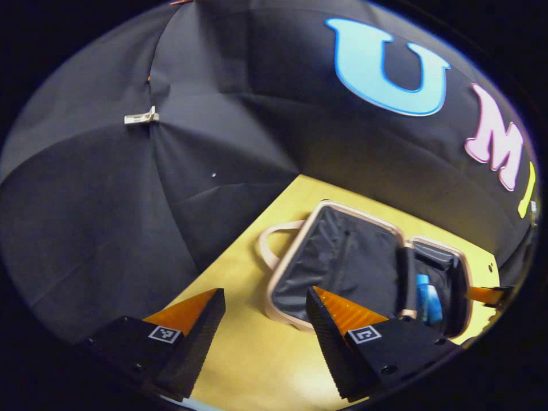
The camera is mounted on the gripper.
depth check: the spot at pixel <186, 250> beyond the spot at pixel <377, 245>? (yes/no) Yes.
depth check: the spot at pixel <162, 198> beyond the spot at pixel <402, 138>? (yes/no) Yes.
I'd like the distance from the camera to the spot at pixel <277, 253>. 0.343 meters.
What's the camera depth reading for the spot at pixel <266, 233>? 0.348 meters.
